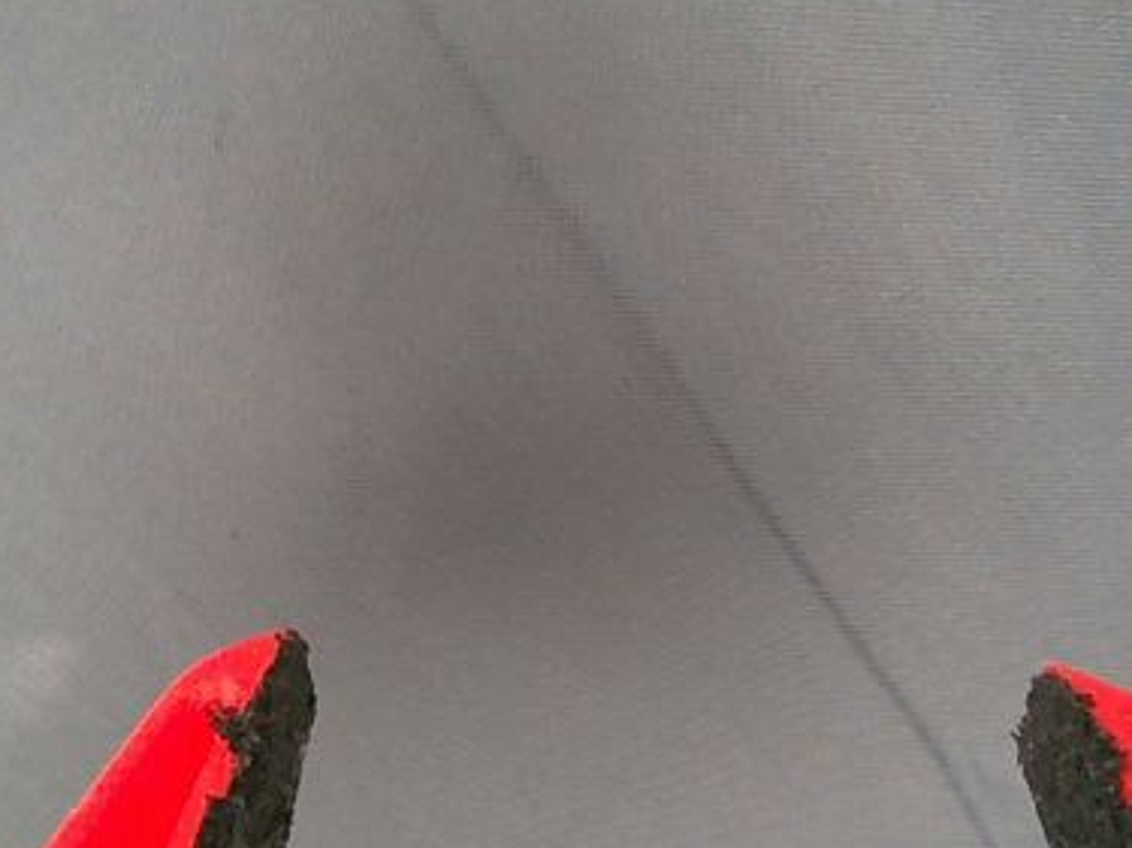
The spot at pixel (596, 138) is 0 mm above the work surface.
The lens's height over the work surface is 195 mm.
